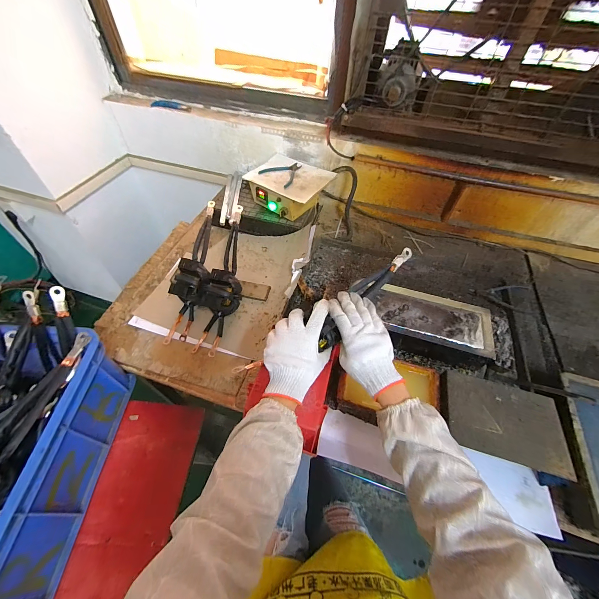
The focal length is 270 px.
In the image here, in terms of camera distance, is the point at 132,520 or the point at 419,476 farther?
the point at 132,520

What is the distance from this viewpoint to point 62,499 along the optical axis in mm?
490

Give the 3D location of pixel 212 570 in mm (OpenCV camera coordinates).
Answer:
(-81, 253, 254)

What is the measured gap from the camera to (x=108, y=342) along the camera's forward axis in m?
0.688

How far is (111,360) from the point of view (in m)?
0.644

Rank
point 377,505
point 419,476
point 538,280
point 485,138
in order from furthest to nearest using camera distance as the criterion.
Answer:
1. point 377,505
2. point 538,280
3. point 485,138
4. point 419,476

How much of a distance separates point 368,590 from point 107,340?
2.422 ft

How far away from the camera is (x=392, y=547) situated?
989 millimetres

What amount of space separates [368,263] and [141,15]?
1051 mm

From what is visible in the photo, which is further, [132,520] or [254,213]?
[254,213]

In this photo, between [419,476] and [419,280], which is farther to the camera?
[419,280]

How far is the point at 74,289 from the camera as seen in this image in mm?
1525

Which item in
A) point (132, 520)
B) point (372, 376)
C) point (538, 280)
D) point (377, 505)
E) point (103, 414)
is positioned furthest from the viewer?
point (377, 505)

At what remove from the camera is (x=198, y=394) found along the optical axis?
2.086ft

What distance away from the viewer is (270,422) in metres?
0.362

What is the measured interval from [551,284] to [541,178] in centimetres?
31.8

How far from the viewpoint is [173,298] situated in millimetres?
790

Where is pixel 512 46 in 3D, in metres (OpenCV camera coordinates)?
(0.501, -0.596, 0.643)

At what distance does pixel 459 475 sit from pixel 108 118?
1.483m

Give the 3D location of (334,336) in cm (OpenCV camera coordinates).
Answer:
(6.1, 6.5, 47.5)

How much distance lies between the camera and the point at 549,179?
802 millimetres

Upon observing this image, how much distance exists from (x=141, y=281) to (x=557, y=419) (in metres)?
1.020

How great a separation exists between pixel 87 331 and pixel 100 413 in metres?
0.182
